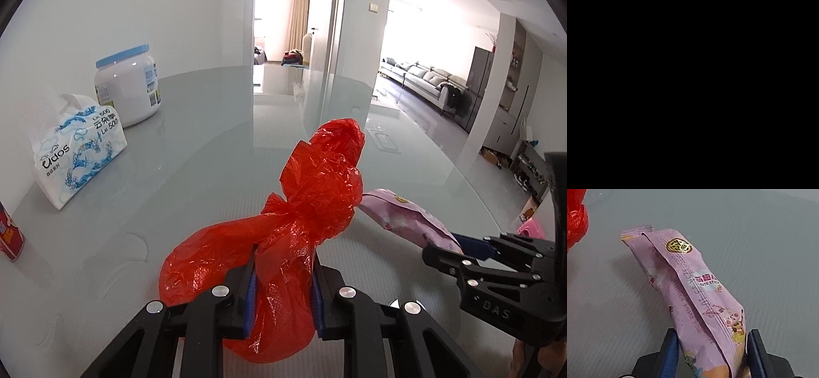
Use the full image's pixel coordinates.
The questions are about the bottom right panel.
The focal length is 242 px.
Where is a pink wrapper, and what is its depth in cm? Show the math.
Pixel: (698, 305)
Edges: (673, 321), (728, 291)
Size in the image = sqrt((728 - 673)^2 + (321 - 291)^2) = 63 px
Physical size ≈ 3.3 cm
Depth = focal length * physical size / size in the image = 242 * 3.3 / 63 = 12.7 cm
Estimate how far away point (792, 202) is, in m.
0.227
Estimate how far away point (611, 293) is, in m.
0.172
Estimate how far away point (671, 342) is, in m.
0.108
